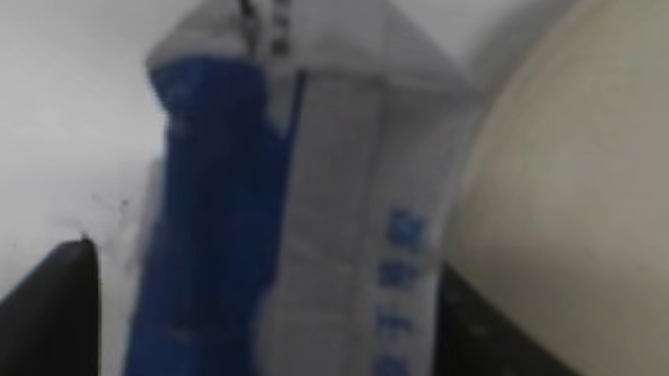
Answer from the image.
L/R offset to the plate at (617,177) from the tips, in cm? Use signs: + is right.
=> +7.7
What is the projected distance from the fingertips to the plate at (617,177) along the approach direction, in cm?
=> 4.8
